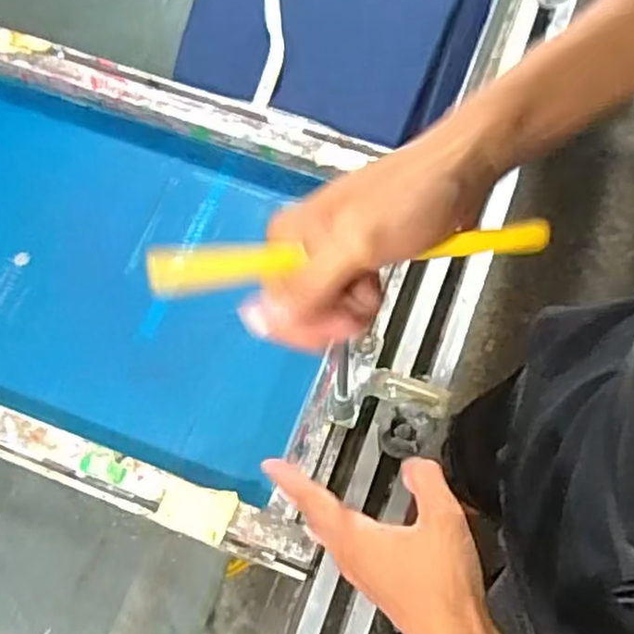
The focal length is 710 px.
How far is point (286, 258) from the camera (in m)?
0.314
